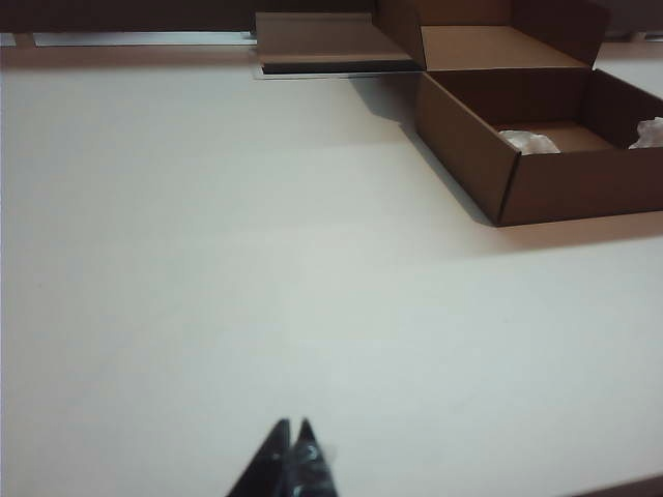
For this image, determine the depth of the point at x=436, y=366. -> 0.258 m
Estimate depth: the paper box at pixel x=539, y=186. -> 0.351 m
Who is nearer to the camera, the point at x=373, y=343 or the point at x=60, y=230? -> the point at x=373, y=343
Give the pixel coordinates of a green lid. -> green lid not found
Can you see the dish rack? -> no
